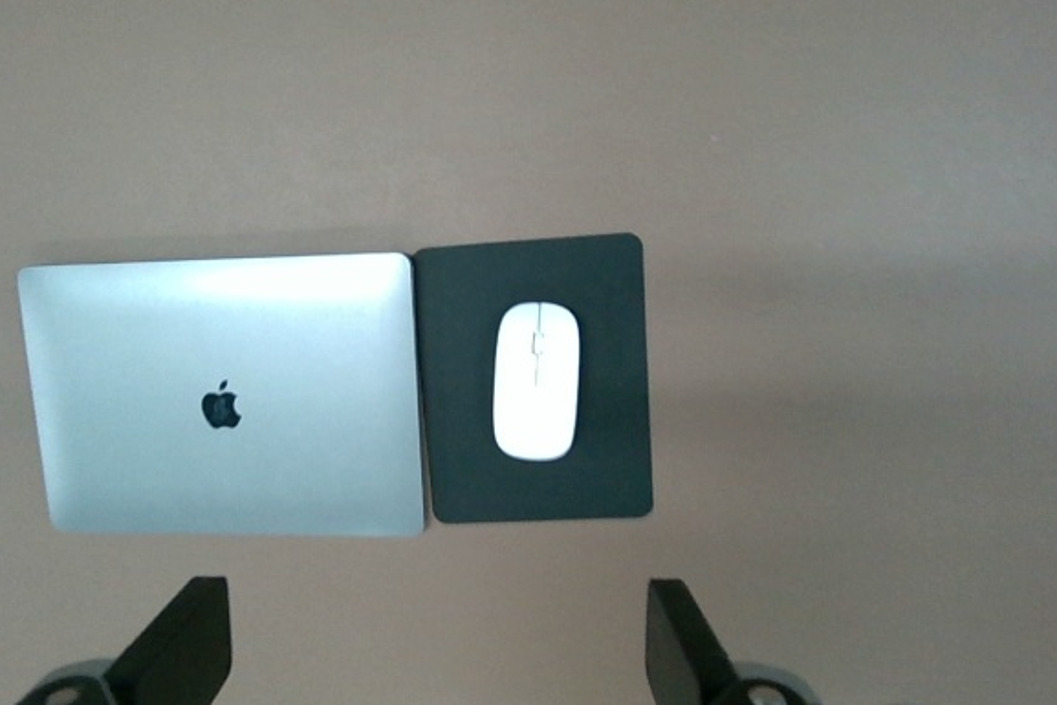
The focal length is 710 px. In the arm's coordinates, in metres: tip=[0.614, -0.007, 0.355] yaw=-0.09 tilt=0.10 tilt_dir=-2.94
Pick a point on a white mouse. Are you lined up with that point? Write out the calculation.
White mouse: at (535, 383)
Going straight down, the gripper lands at: (514, 379)
Gap right in the picture ≈ 0.015 m
Gap up in the picture ≈ -0.004 m
Picture right, in the arm's axes = (cos(yaw), sin(yaw)) = (cos(-0.09), sin(-0.09)) = (0.996, -0.090)
Picture up, in the arm's axes = (-sin(yaw), cos(yaw)) = (0.090, 0.996)
Move = gap right × picture right + gap up × picture up = 0.015 × (0.996, -0.090) + (-0.004) × (0.090, 0.996) = (0.015, -0.005) m
Goal = tip + move = (0.614, -0.007) + (0.015, -0.005) = (0.629, -0.012) m
Length of the move = √(0.015² + (-0.005)²) = 0.016 m
Lined up (within 0.02 m)? 0.016 < 0.02, so yes
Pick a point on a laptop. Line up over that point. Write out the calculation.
Laptop: at (217, 394)
Going straight down, the gripper lands at: (514, 379)
Gap right in the picture ≈ -0.222 m
Gap up in the picture ≈ -0.014 m
Picture right, in the arm's axes = (cos(yaw), sin(yaw)) = (cos(-0.09), sin(-0.09)) = (0.996, -0.090)
Picture up, in the arm's axes = (-sin(yaw), cos(yaw)) = (0.090, 0.996)
Move = gap right × picture right + gap up × picture up = -0.222 × (0.996, -0.090) + (-0.014) × (0.090, 0.996) = (-0.222, 0.006) m
Goal = tip + move = (0.614, -0.007) + (-0.222, 0.006) = (0.392, -0.001) m
Length of the move = √((-0.222)² + 0.006²) = 0.222 m
Already lined up (within 0.02 m)? 0.222 ≥ 0.02, so no
